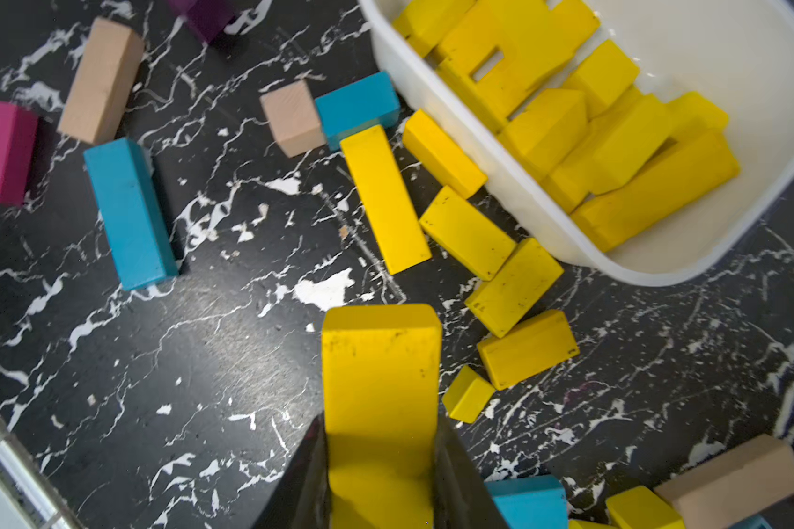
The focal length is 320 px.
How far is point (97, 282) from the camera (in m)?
0.214
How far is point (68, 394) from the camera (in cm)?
21.2
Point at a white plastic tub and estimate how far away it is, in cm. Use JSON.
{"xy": [711, 33], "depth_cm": 18.8}
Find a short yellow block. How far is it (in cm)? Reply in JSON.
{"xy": [459, 227], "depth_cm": 20.7}
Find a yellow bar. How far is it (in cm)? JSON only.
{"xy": [380, 341], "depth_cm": 6.8}
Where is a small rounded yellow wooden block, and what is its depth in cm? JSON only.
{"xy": [468, 396], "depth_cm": 20.0}
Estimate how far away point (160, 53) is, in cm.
21.9
